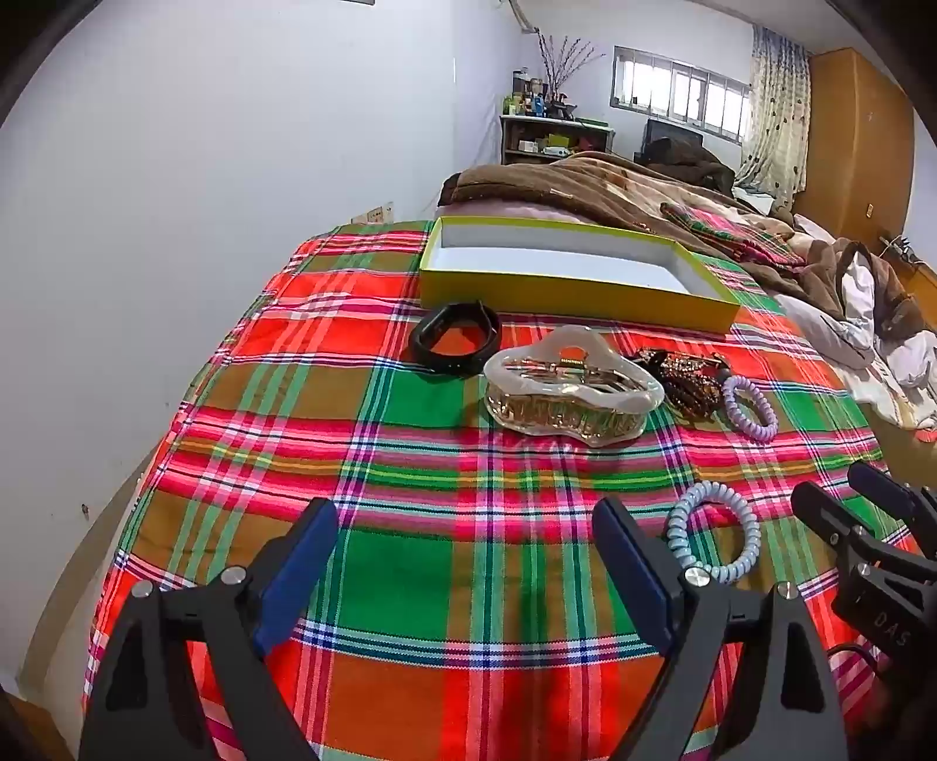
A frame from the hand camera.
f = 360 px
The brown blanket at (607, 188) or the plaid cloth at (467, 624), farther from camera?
brown blanket

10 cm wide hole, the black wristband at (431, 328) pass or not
yep

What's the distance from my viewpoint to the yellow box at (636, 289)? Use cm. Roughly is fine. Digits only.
24

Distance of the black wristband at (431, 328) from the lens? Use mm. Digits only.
233

